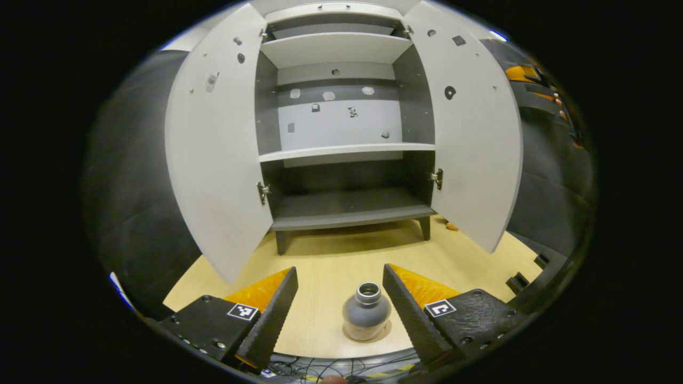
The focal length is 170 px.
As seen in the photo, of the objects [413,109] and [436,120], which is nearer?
[436,120]

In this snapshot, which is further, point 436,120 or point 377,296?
point 436,120

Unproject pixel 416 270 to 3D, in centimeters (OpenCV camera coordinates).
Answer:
(18.4, 21.1, 35.1)

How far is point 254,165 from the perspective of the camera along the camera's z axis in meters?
0.334

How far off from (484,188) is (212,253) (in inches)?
17.90

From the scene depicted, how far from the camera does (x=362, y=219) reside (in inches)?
15.72

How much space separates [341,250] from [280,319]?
15.50 inches

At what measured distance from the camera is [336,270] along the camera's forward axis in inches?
15.30

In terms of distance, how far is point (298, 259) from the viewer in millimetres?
438

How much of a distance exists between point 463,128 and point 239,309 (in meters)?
0.427

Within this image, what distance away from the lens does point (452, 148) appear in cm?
30.7

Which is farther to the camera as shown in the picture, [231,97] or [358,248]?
[358,248]

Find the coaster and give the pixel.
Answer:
(384, 333)

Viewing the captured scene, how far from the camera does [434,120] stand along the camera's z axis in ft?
1.166

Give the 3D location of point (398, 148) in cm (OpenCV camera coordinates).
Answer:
(13.1, -12.0, 36.0)

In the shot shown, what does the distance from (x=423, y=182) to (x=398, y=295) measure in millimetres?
429

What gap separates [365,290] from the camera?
15.0 cm

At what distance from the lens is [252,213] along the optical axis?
31.1 cm
